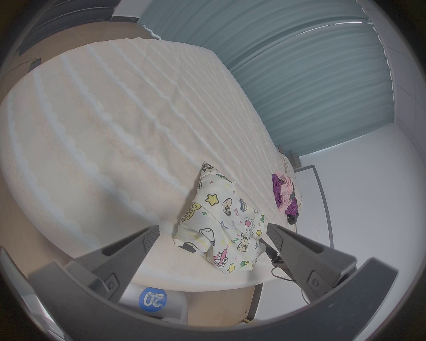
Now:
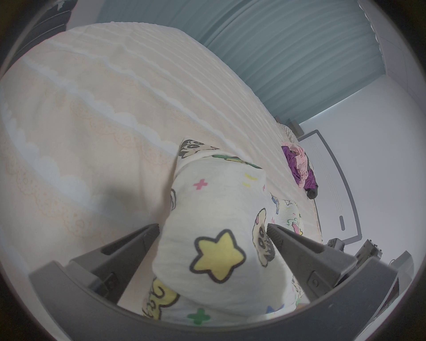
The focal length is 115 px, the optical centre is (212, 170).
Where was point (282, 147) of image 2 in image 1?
[272, 175]
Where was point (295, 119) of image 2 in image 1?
[296, 152]
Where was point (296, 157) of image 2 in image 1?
[282, 185]
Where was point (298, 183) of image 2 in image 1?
[279, 207]
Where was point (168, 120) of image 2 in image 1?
[199, 151]
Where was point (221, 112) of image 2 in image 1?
[227, 146]
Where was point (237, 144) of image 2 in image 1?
[230, 168]
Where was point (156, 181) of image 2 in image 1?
[192, 178]
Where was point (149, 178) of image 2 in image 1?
[189, 176]
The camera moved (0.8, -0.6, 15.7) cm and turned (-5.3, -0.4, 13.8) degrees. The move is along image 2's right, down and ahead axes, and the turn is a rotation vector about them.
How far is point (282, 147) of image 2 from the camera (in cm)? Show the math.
Match in image 1: (272, 175)
Lens distortion: too large to triangulate
Depth ≈ 62.8 cm
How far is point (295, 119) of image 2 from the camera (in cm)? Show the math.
Match in image 1: (296, 152)
Lens distortion: too large to triangulate
Depth ≈ 155.6 cm
